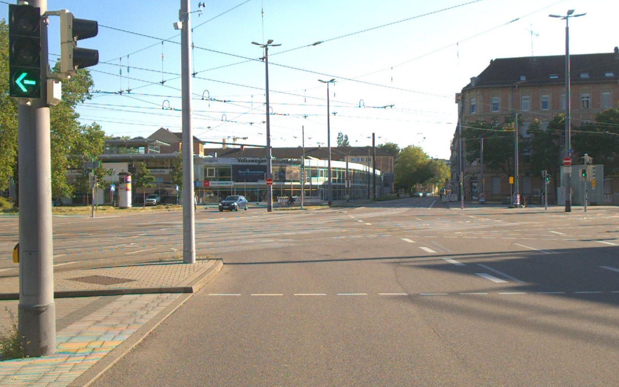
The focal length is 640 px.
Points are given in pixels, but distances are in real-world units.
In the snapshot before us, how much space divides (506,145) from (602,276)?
6931 centimetres

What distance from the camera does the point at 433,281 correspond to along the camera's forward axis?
12.0 meters

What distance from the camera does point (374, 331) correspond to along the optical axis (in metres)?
7.45

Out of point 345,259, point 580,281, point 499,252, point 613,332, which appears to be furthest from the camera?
point 499,252

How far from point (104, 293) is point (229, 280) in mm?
2501

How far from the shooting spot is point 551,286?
11.6 meters

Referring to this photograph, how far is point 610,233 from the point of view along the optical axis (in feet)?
84.0

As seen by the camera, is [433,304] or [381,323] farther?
[433,304]

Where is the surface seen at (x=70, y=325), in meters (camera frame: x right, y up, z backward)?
(-2.86, -1.51, -7.67)

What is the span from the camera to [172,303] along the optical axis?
29.5 feet

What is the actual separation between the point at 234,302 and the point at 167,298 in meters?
1.04

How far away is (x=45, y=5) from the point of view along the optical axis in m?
6.15

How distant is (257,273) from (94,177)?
171 feet

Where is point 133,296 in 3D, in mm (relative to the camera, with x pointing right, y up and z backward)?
(-2668, -1487, -9702)

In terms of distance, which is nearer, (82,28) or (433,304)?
(82,28)

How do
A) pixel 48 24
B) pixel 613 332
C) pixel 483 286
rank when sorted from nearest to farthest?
pixel 48 24, pixel 613 332, pixel 483 286

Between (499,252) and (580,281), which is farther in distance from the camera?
(499,252)

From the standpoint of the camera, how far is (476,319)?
27.6 ft

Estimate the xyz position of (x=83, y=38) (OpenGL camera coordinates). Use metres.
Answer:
(-2.22, 1.45, -6.29)

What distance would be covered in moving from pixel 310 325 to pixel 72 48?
3.99 metres

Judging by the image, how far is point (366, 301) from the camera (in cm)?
966

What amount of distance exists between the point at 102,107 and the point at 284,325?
24149mm

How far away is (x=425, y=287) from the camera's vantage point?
11404mm
